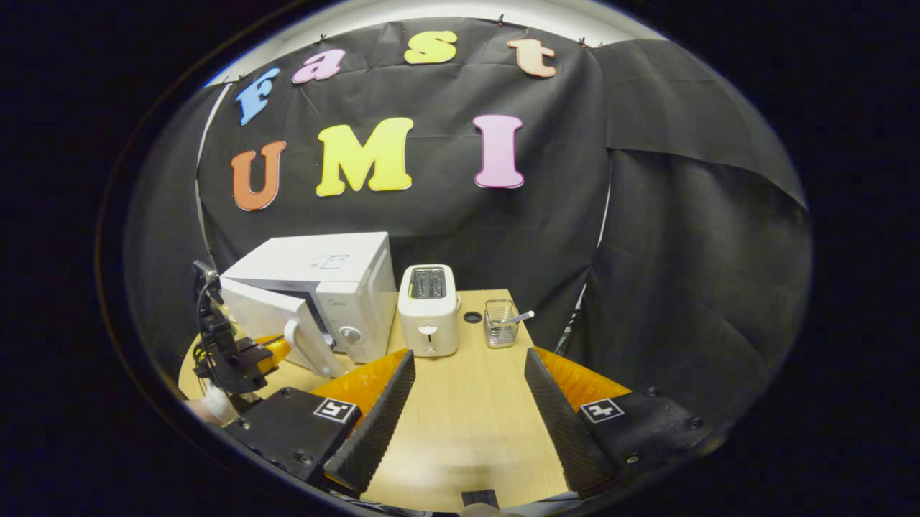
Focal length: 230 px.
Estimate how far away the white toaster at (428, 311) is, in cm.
49.0
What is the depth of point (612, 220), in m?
0.739
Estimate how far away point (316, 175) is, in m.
0.671
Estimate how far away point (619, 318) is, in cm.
72.0
